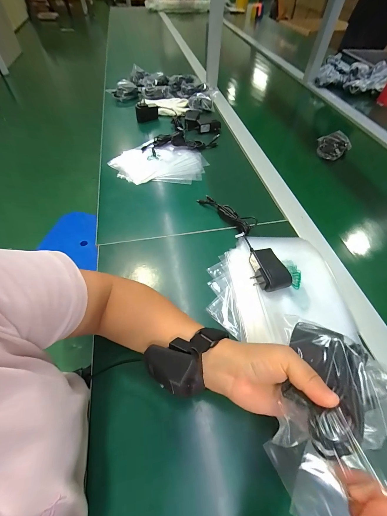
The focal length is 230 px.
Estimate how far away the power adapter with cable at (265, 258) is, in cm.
44.5
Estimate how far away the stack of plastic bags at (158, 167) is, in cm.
61.6
